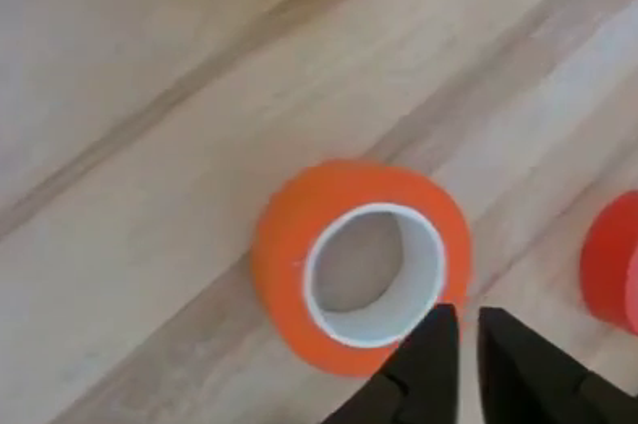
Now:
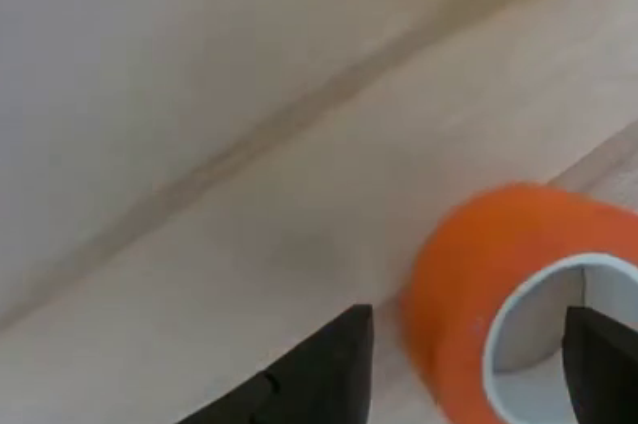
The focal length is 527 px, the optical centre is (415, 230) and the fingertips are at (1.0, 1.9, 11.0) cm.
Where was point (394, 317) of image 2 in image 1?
[246, 275]
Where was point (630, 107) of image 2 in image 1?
[414, 94]
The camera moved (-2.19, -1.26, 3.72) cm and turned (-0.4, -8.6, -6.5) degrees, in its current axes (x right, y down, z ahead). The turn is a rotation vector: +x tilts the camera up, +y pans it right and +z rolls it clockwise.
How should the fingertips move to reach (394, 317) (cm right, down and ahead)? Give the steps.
Match in image 1: (246, 275)
Lens distortion: small
Corrected for the turn = (246, 275) rotated by (0.4, 8.6, 6.5) degrees = (326, 255)
Parallax in x = 326 - 394 = -68 px
Pixels from centre = 326 - 415 = -89 px
Depth = (focal length * move right - pixels from centre * move ahead) / parallax = (527 * (-2.19) - (-89) * 3.72) / (-68) = (-1154.13 - (-331.08)) / (-68) = -823.05 / (-68) = 12.1 cm
Right of the camera = (x - centre x) * depth / focal length = (394 - 415) * 12.1 / 527 = -0.5 cm
Down from the camera = (y - centre y) * depth / focal length = (317 - 230) * 12.1 / 527 = 2.0 cm
Offset = (right, down, depth) - fingertips = (-0.5, 2.0, 12.1) - (1.0, 1.9, 11.0) = (-1.5, 0.1, 1.1) cm
Between the fingers? maybe
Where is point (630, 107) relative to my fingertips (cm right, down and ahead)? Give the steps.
Match in image 1: (414, 94)
Lens distortion: small
Corrected for the turn = (414, 94) rotated by (0.4, 8.6, 6.5) degrees = (510, 94)
Parallax in x = 510 - 630 = -120 px
Pixels from centre = 510 - 415 = 95 px
Depth = (focal length * move right - pixels from centre * move ahead) / parallax = (527 * (-2.19) - 95 * 3.72) / (-120) = (-1154.13 - 353.4) / (-120) = -1507.53 / (-120) = 12.6 cm
Right of the camera = (x - centre x) * depth / focal length = (630 - 415) * 12.6 / 527 = 5.1 cm
Down from the camera = (y - centre y) * depth / focal length = (107 - 230) * 12.6 / 527 = -2.9 cm
Offset = (right, down, depth) - fingertips = (5.1, -2.9, 12.6) - (1.0, 1.9, 11.0) = (4.1, -4.8, 1.6) cm
Between the fingers? no
